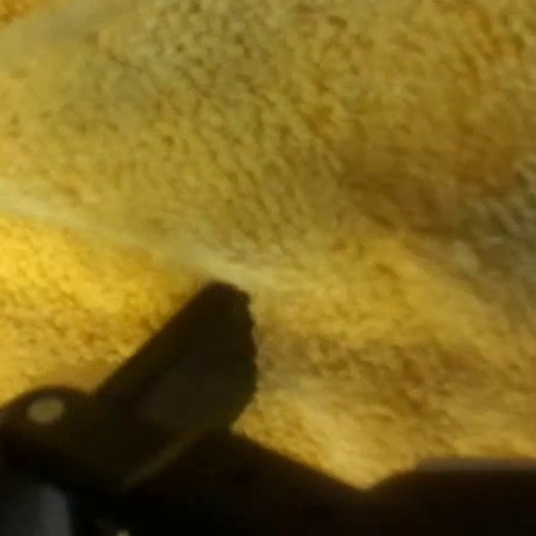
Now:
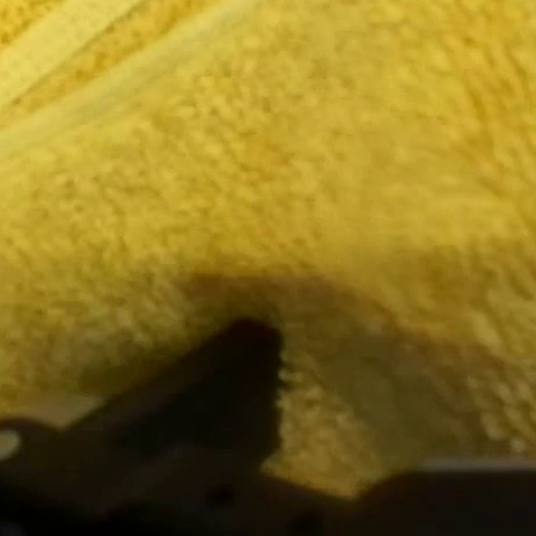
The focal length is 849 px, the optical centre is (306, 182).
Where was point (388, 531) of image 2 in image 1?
on the gripper
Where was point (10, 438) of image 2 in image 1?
on the gripper
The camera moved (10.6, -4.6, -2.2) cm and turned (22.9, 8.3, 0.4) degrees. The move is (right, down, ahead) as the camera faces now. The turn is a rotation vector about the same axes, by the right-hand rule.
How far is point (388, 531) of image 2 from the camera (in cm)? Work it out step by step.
Same point in image 1: it moves with the camera, so can't triangulate
Depth by eye ≈ 7.7 cm
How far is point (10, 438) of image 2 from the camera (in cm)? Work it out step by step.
Same point in image 1: it moves with the camera, so can't triangulate
Depth by eye ≈ 9.9 cm
